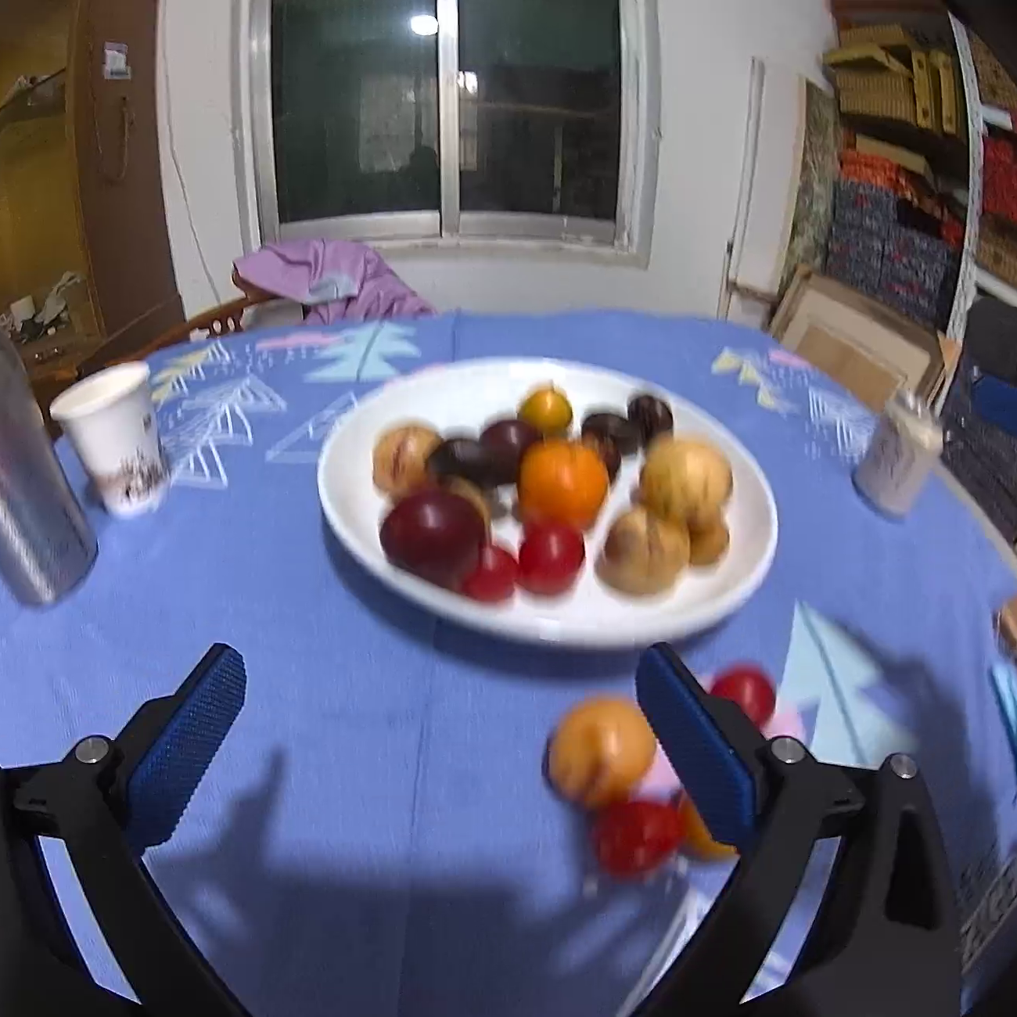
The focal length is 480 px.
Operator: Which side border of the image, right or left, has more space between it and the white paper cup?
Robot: right
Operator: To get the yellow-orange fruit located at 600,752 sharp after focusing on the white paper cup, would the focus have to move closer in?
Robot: yes
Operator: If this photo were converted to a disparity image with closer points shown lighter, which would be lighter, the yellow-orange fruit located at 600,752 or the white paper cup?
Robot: the yellow-orange fruit
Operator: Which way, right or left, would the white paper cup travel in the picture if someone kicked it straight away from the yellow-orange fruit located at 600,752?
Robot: left
